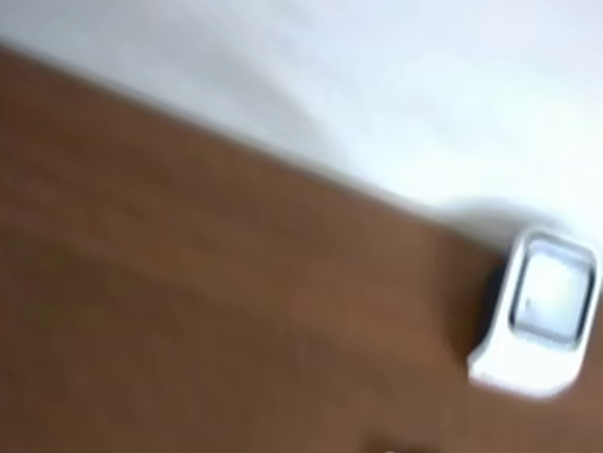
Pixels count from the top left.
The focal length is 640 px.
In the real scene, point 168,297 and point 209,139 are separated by 16cm, point to point.
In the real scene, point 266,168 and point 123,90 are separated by 14cm, point to point.
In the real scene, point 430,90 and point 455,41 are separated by 5cm, point to point.
